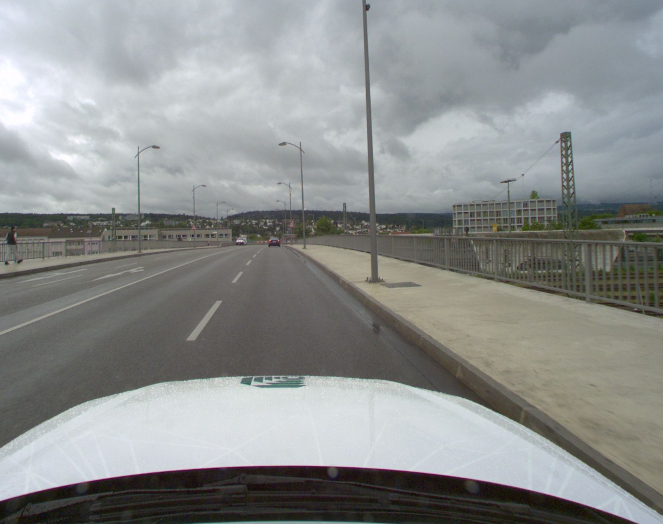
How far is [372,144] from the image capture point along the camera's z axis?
1004 centimetres

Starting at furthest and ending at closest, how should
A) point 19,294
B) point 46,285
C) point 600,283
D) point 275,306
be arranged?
1. point 46,285
2. point 19,294
3. point 275,306
4. point 600,283

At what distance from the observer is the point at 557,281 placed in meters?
7.63

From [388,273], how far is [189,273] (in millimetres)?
7059

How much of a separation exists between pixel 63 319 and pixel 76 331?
1055 mm

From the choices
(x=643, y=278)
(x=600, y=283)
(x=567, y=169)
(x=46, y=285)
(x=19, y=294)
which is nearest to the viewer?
(x=643, y=278)

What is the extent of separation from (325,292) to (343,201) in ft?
206

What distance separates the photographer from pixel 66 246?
22.5m

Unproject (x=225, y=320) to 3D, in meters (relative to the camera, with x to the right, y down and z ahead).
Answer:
(-1.93, 1.03, 6.92)

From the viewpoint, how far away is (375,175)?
10051 mm

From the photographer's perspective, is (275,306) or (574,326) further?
(275,306)

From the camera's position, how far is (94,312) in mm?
7295

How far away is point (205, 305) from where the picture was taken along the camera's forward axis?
8041 millimetres

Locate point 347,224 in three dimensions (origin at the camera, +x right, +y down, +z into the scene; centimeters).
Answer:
(242, -676, 7179)

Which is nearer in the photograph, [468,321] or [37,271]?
[468,321]

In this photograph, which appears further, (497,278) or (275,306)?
(497,278)

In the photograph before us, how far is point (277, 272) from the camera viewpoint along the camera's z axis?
46.2 ft

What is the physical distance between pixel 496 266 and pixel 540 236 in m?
82.4

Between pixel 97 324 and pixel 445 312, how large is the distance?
19.6 feet

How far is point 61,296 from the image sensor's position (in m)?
8.95

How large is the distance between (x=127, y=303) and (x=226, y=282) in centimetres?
359

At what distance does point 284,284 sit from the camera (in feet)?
37.3

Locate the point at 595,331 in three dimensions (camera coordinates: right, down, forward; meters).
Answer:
(3.32, 0.84, 5.81)
